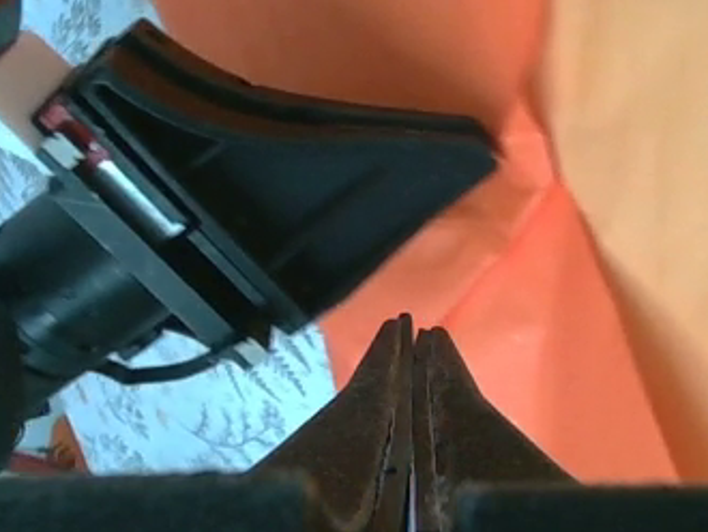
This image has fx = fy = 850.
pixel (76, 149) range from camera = 0.238 meters
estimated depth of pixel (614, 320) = 0.264 meters
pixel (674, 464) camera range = 0.267 meters
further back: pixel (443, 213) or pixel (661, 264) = Pixel (443, 213)
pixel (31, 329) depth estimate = 0.276 meters
